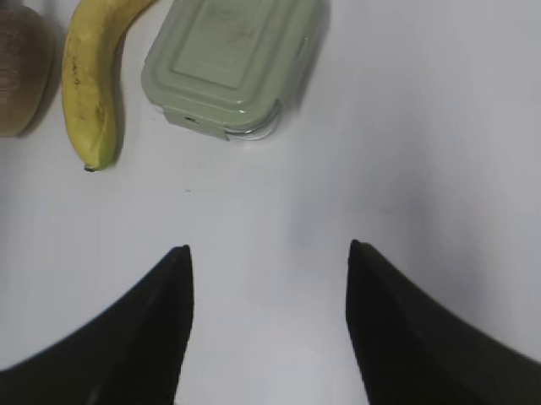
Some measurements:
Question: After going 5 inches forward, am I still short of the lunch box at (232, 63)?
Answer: Yes.

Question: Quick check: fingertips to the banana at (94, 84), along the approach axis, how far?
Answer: 9.3 inches.

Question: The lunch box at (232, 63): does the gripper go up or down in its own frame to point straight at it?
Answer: Up.

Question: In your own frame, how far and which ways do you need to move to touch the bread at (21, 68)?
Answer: 7.4 inches to the left; 0.9 inches up; 9.4 inches forward.

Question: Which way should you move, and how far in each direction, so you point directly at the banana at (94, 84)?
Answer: 5.2 inches to the left; 0.4 inches up.

